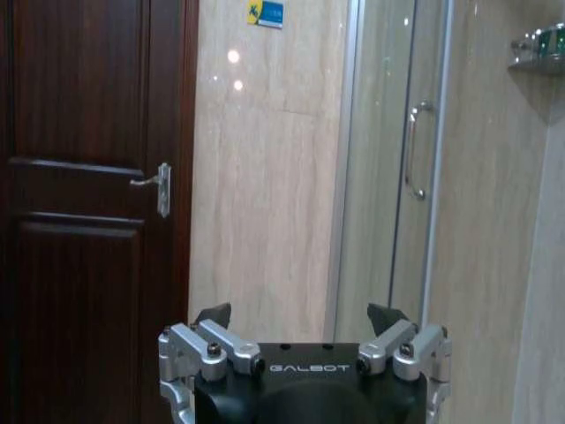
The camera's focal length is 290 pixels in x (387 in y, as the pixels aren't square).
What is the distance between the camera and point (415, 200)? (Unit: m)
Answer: 0.643 metres
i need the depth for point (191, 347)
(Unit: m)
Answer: 0.132 metres
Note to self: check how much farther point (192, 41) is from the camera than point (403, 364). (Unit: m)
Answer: 0.810 metres
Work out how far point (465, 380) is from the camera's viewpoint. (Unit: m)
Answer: 1.178 metres
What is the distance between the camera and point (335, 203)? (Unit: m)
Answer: 1.042 metres
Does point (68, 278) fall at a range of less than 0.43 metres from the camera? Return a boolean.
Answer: false
